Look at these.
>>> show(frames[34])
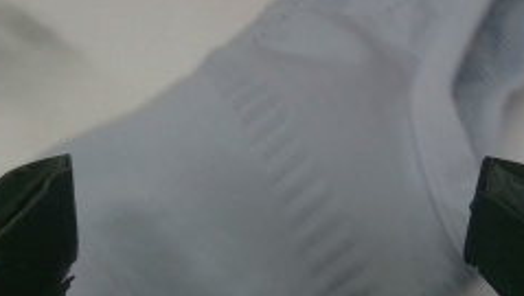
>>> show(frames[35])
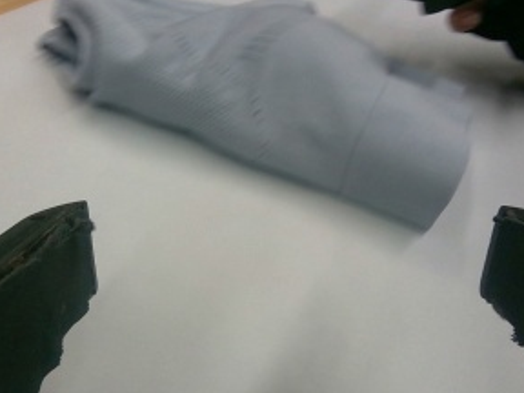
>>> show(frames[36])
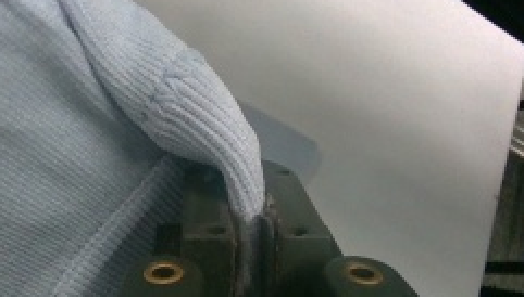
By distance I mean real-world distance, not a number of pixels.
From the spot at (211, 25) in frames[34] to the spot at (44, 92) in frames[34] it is 118 mm.
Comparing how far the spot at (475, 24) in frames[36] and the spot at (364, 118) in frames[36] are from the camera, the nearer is the spot at (364, 118) in frames[36].
